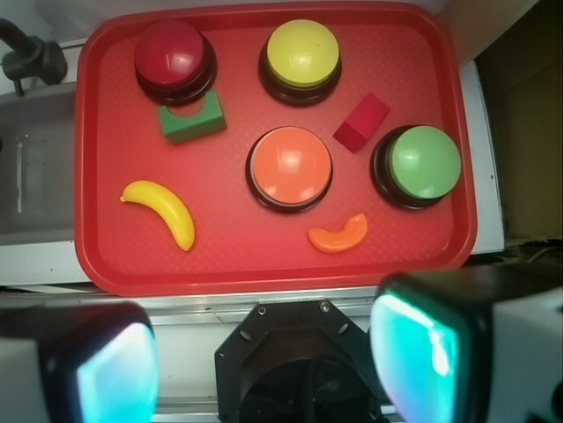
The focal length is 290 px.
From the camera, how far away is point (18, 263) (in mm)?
287

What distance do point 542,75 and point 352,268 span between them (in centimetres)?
26.8

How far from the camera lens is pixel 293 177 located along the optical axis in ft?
0.86

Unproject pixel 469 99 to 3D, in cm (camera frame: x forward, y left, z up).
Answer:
(31.1, -22.7, 13.2)

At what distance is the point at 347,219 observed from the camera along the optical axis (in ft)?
0.95

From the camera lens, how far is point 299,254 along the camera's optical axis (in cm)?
29.1

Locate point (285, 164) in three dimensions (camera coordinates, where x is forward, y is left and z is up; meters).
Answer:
(0.262, -0.016, 0.046)

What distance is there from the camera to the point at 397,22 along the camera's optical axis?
1.008 ft

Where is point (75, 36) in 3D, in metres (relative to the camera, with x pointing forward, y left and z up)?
(0.304, 0.218, 0.203)

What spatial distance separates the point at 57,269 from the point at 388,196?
346 mm

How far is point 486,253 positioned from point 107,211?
40.7 cm

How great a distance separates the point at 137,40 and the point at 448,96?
341 millimetres

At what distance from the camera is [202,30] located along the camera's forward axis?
30.5 centimetres

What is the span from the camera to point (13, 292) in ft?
0.94

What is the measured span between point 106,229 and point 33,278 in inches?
3.84

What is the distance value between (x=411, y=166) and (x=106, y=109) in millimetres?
312

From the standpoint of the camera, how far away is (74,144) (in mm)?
298

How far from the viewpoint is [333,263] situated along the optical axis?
29.1 cm
